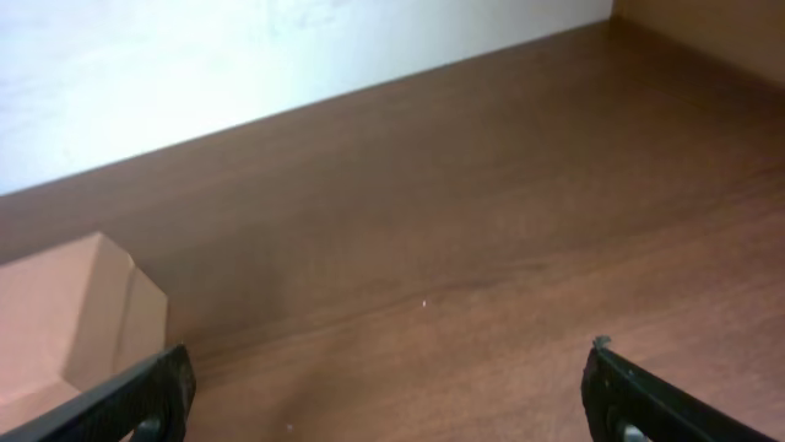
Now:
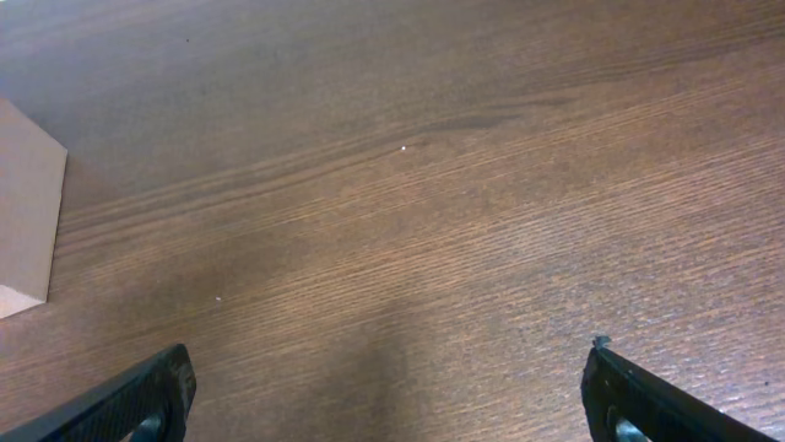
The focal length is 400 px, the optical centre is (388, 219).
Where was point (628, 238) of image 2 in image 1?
hidden
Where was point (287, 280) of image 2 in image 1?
[340, 412]
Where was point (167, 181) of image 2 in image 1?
[245, 326]
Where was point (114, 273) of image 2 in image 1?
[208, 403]
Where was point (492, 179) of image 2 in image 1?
[490, 331]
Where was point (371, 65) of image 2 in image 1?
[397, 233]
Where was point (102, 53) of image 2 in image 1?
[190, 214]
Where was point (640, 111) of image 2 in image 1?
[598, 276]
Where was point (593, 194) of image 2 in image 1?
[564, 345]
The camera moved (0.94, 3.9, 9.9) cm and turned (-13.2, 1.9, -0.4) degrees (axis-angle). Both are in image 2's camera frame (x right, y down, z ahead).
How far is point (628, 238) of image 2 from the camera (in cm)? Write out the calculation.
Same point in image 1: hidden, so can't triangulate
Depth ≈ 20.6 cm
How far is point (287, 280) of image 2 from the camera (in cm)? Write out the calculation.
Same point in image 1: (340, 412)
Lens distortion: small
Without the rotation = (340, 412) rotated by (13.2, -1.9, 0.4) degrees = (330, 308)
Parallax in x = 330 - 287 = 43 px
Pixels from centre = 330 - 388 = -58 px
Depth = (focal length · move right - pixels from centre · move ahead) / parallax = (400 · 0.94 - (-58) · 9.9) / 43 = (376 - (-574.2)) / 43 = 950.2 / 43 = 22.1 cm
